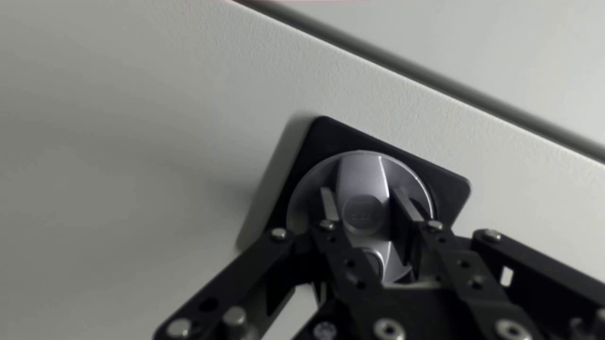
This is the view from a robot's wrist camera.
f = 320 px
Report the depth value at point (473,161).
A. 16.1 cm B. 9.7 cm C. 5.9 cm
A

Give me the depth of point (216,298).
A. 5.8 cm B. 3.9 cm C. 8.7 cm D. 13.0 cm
C

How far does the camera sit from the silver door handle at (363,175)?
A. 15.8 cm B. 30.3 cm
A

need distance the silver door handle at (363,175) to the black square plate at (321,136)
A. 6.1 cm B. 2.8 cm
B

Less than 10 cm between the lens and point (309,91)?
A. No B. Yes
A

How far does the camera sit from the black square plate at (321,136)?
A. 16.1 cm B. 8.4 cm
A

